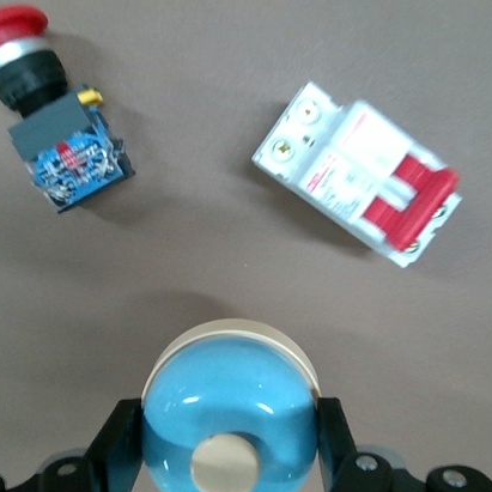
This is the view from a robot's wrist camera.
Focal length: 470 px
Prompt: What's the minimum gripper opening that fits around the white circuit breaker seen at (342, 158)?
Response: 1.5 inches

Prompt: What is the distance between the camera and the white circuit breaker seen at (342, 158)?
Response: 6.1 inches

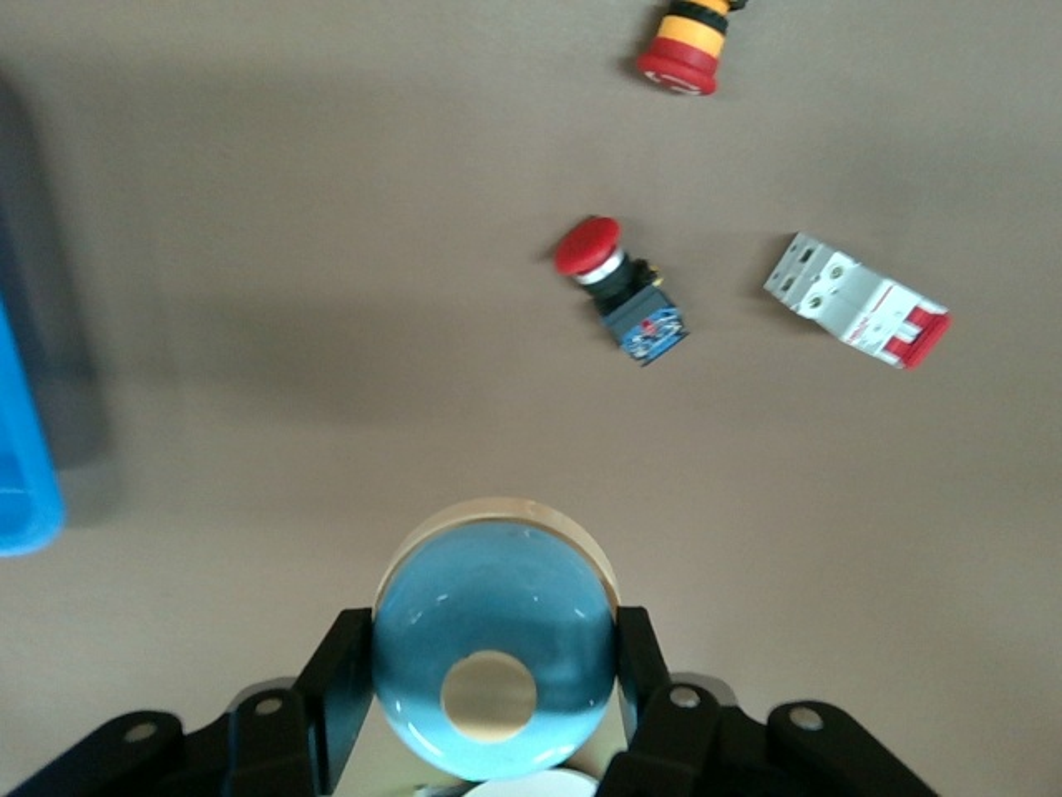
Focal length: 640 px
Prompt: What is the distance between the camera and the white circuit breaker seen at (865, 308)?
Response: 12.3 inches

